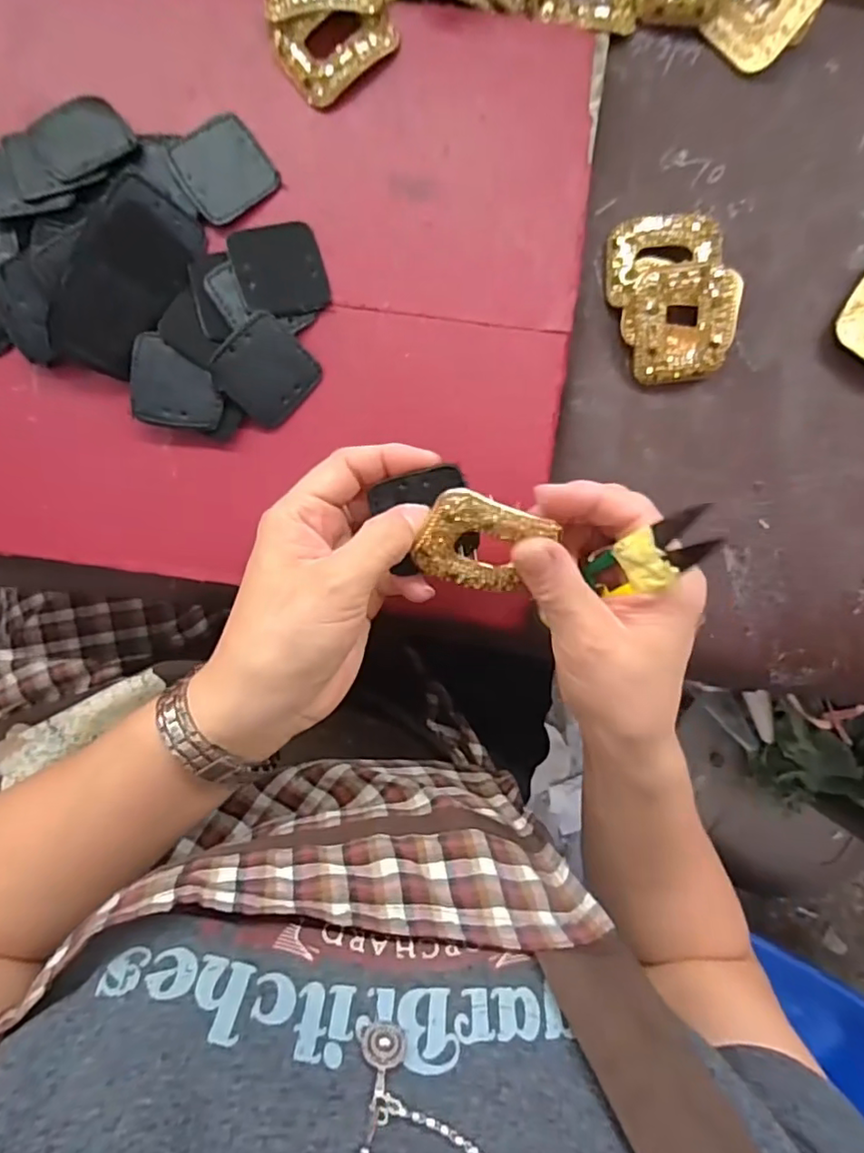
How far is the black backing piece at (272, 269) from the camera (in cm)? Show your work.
Edge pixels: (270, 225), (287, 318)
Physical span ≈ 4.7 cm
Span in the image = √((287 - 270)² + (318 - 225)²) = 95 px
Focal length ≈ 600 px
Depth = focal length × physical span / span in the image = 600 × 4.7 / 95 = 29.7 cm
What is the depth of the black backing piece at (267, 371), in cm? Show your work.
Edge pixels: (228, 337), (299, 408)
Physical span ≈ 5.0 cm
Span in the image = √((299 - 228)² + (408 - 337)²) = 100 px
Depth = focal length × physical span / span in the image = 600 × 5.0 / 100 = 30.0 cm
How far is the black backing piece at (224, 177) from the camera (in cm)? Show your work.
Edge pixels: (197, 129), (251, 210)
Physical span ≈ 4.9 cm
Span in the image = √((251 - 197)² + (210 - 129)²) = 97 px
Depth = focal length × physical span / span in the image = 600 × 4.9 / 97 = 30.3 cm
